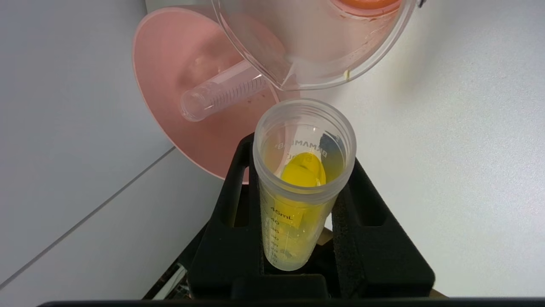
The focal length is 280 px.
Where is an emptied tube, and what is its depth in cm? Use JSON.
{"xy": [239, 82], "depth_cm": 23.9}
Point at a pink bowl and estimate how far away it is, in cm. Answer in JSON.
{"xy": [184, 51], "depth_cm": 24.9}
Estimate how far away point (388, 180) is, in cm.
26.3
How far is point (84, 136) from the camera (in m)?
0.29
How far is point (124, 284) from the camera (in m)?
0.50
